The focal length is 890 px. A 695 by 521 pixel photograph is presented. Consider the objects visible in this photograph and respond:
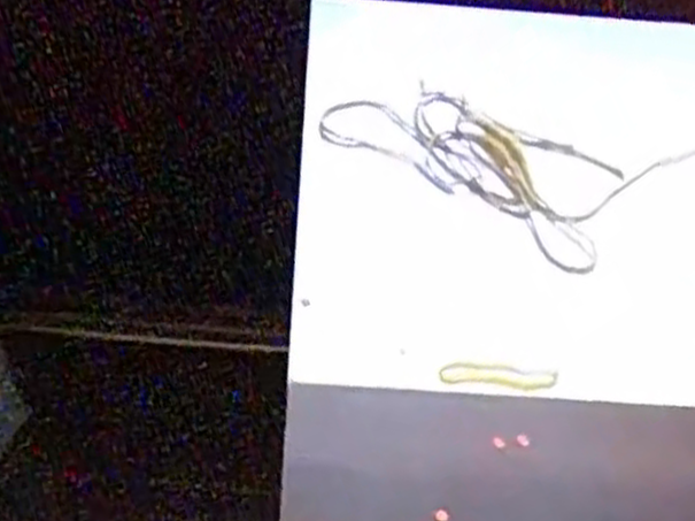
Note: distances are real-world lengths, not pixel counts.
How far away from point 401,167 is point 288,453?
0.602ft

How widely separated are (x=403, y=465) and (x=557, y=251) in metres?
0.150

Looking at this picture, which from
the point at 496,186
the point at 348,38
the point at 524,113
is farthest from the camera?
the point at 524,113

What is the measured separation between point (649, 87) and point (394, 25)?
21.0cm

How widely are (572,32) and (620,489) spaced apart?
369 mm

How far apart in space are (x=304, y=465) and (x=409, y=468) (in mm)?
45

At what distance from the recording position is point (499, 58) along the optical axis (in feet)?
2.098

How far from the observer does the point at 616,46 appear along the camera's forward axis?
652 millimetres

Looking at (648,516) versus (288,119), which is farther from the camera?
(288,119)

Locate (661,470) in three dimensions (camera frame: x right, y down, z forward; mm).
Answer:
(137, 92, 391)

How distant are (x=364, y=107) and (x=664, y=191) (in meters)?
0.175

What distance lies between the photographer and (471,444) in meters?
0.387

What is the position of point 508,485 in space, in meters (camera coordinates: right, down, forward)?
(0.068, 0.096, 0.378)

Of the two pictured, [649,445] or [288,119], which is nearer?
[649,445]

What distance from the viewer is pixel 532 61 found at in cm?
64.8

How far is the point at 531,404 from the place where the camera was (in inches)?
15.89

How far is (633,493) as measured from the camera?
382 millimetres

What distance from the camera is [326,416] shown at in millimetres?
391

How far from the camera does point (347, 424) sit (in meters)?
0.391

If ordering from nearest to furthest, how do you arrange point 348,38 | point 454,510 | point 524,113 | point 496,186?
point 454,510, point 496,186, point 348,38, point 524,113

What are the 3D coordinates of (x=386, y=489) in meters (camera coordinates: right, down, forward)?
(0.016, 0.096, 0.372)

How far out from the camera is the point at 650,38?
25.37 inches

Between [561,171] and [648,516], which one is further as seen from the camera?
[561,171]
